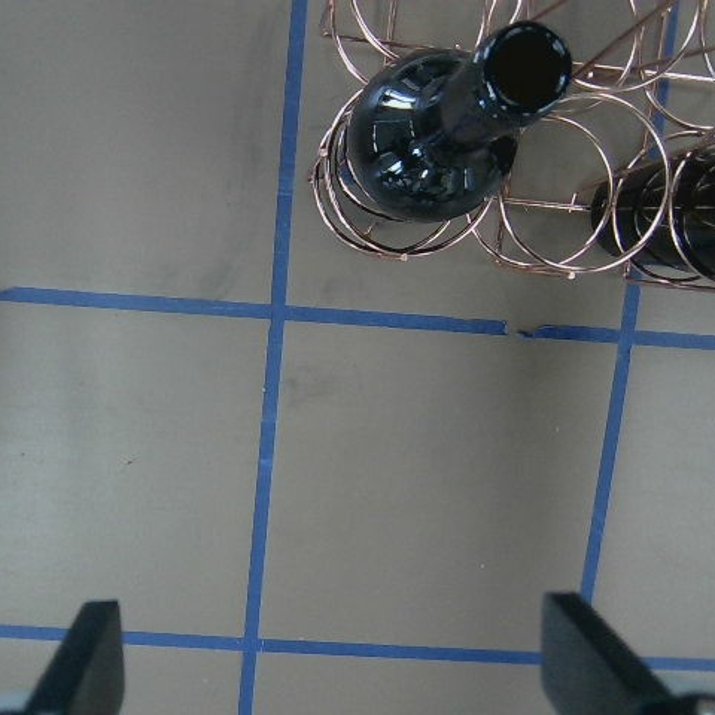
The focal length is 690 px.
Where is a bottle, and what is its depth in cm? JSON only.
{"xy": [437, 122], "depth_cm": 24.7}
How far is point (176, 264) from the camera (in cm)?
45.0
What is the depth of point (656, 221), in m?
0.34
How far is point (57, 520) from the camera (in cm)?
47.6
